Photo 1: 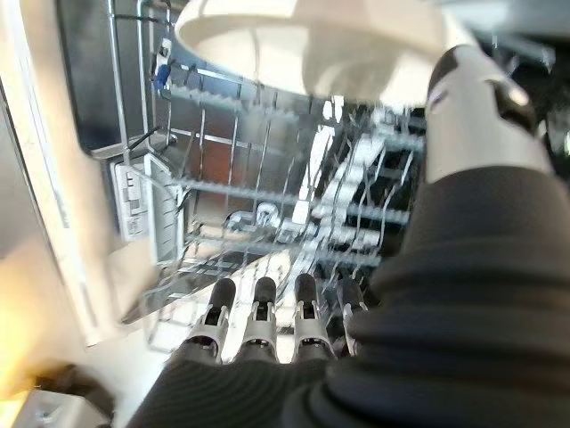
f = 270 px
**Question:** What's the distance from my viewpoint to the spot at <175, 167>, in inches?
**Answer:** Looks like 12 inches.

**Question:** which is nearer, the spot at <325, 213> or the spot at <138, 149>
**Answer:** It's the spot at <138, 149>.

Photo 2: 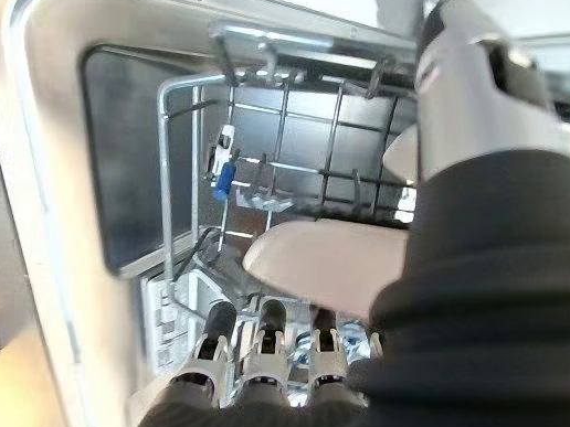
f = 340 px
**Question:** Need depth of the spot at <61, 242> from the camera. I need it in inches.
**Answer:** 9 inches, roughly.

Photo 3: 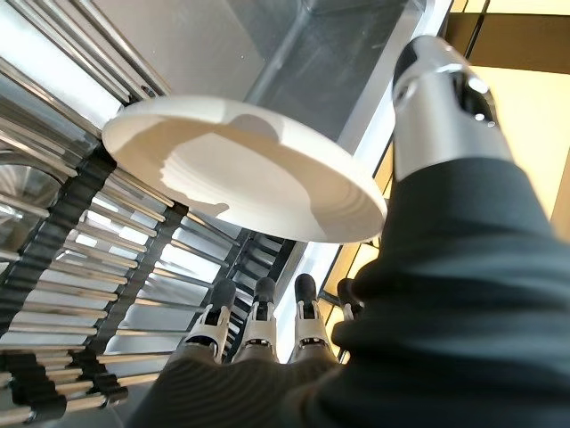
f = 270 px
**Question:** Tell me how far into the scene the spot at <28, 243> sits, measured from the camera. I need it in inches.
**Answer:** 7 inches from the camera.

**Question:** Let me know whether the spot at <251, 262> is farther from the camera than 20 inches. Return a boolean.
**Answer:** false

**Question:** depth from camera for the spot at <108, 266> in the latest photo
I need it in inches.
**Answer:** Roughly 9 inches from the viewpoint.

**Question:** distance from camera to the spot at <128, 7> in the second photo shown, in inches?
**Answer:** 8 inches or so.

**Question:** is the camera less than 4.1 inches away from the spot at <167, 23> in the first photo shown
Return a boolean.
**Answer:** false

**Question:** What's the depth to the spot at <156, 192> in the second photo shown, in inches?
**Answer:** I'd estimate 11 inches.

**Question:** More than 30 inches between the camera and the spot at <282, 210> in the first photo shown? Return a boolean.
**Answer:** false

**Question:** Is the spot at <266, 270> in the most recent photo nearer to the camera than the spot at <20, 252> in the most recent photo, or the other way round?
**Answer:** The spot at <20, 252> in the most recent photo is closer to the camera.

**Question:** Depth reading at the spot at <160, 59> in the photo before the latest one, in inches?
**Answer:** That's 9 inches.

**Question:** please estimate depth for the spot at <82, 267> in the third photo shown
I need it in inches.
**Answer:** Maybe 9 inches.

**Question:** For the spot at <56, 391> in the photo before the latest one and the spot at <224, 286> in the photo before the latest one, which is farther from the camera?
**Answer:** The spot at <56, 391> in the photo before the latest one is the more distant one.

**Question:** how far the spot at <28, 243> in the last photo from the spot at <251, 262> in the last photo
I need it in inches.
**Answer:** About 8 inches.

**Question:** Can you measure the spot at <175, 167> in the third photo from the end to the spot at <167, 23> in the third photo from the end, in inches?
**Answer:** It comes to 5 inches.

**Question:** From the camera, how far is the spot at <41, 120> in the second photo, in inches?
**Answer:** That's 8 inches.

